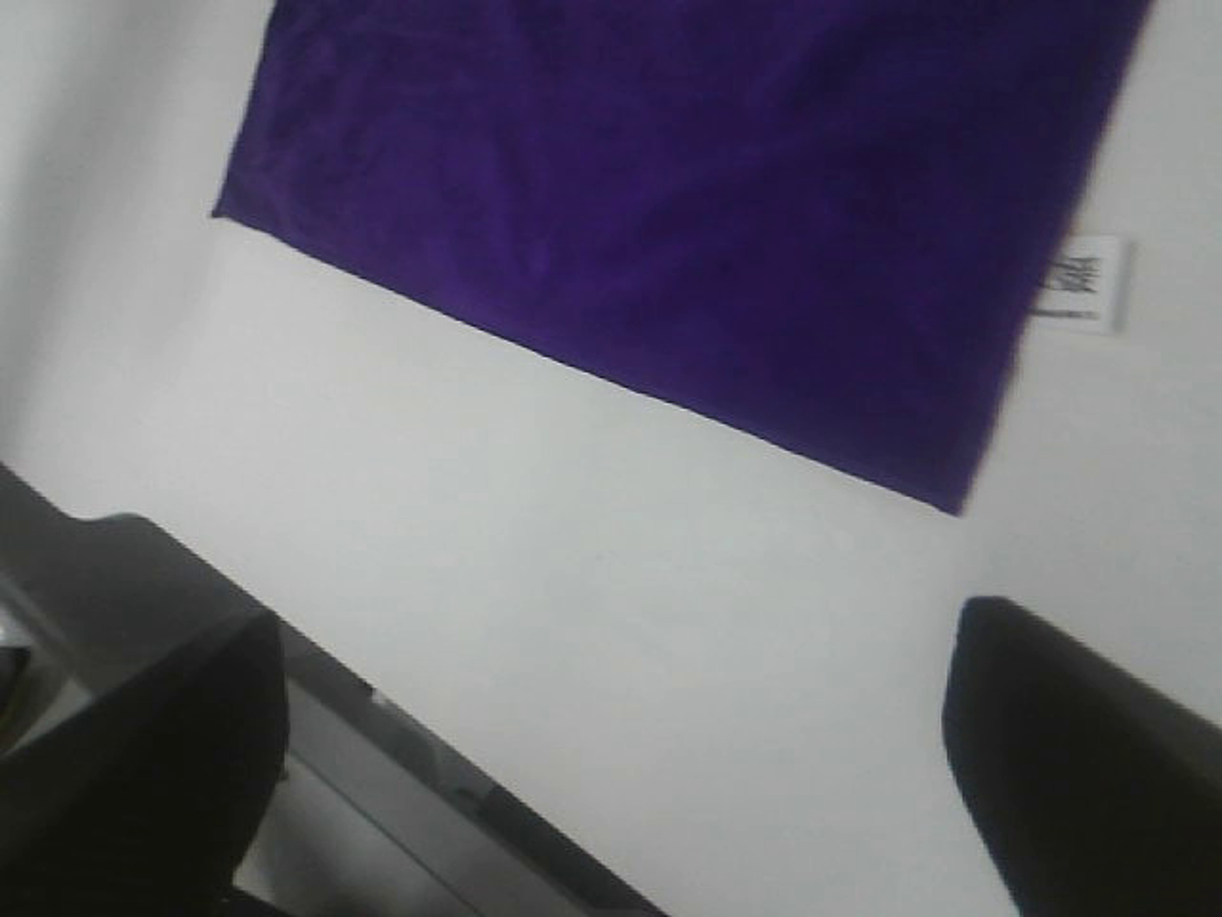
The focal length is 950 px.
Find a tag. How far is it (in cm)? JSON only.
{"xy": [1083, 285], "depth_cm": 24.1}
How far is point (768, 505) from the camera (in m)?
0.285
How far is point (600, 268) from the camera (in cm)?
31.9
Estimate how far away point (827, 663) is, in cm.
26.9
